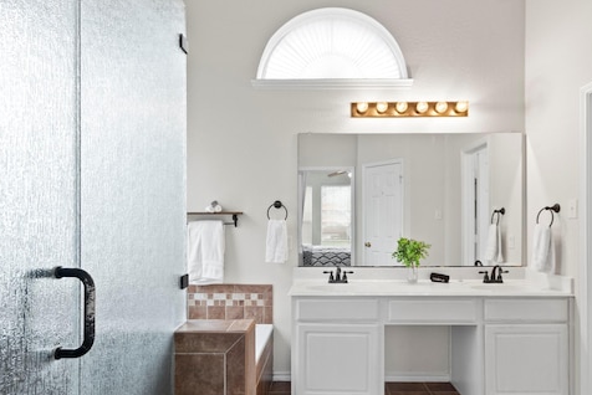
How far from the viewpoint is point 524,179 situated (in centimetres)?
367

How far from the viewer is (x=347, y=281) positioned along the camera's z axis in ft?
11.9

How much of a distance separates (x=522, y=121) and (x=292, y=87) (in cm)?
171

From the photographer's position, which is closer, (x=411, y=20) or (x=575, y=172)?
(x=575, y=172)

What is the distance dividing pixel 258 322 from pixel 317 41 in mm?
2161

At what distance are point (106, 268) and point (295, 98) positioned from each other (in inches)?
109

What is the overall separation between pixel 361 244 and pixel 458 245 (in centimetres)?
70

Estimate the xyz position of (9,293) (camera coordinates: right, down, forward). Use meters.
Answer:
(-0.47, 0.16, 0.87)

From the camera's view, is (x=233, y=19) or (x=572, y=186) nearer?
(x=572, y=186)

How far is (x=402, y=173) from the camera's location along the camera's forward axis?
12.2 feet

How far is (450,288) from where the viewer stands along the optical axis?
3.28m

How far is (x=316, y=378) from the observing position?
311 centimetres

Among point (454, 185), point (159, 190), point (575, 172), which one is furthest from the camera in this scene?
point (454, 185)

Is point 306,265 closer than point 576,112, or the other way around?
point 576,112

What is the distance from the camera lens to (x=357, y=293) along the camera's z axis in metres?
3.13

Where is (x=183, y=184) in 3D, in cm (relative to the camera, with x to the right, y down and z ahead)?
(-41, -5, 190)

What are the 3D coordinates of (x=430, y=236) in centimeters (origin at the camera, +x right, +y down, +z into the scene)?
(98, 28, 368)

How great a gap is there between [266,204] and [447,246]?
1353mm

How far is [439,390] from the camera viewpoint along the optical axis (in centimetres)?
353

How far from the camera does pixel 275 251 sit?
3.66m

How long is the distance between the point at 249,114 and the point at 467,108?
1.59 metres

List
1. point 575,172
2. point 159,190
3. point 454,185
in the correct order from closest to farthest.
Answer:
point 159,190 < point 575,172 < point 454,185

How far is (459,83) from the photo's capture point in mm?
3765
